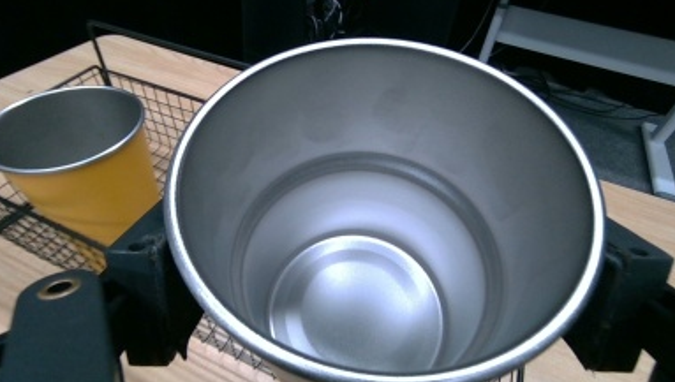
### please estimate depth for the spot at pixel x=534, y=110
Around 8.1 cm.

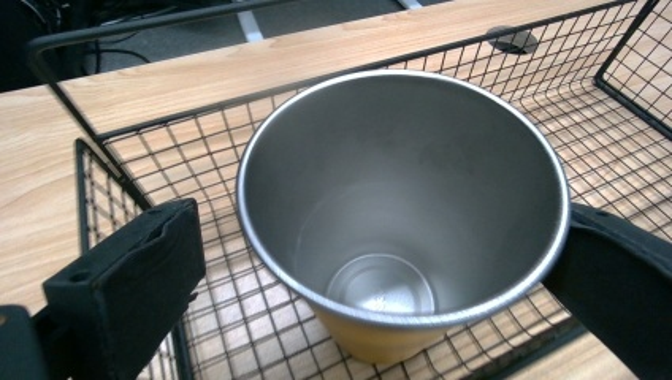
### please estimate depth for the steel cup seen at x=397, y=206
Around 14.3 cm.

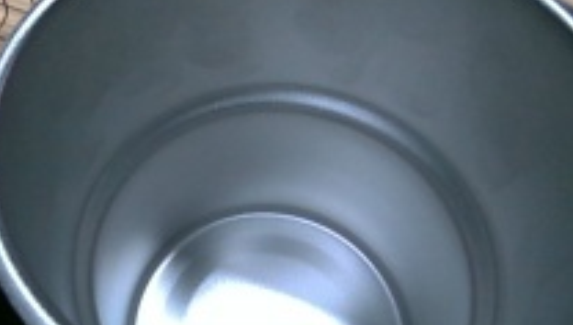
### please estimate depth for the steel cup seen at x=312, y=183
Around 12.6 cm.

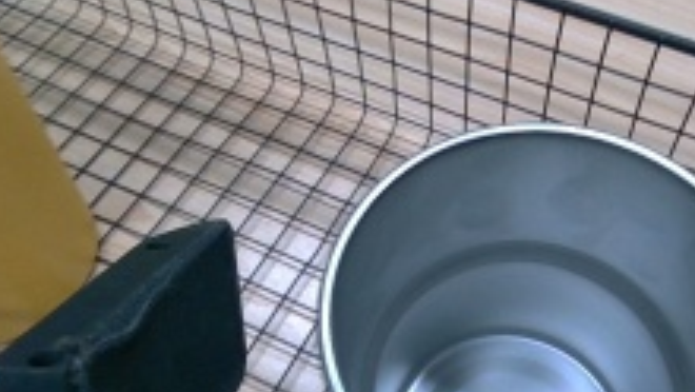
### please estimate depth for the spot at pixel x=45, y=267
Around 20.6 cm.

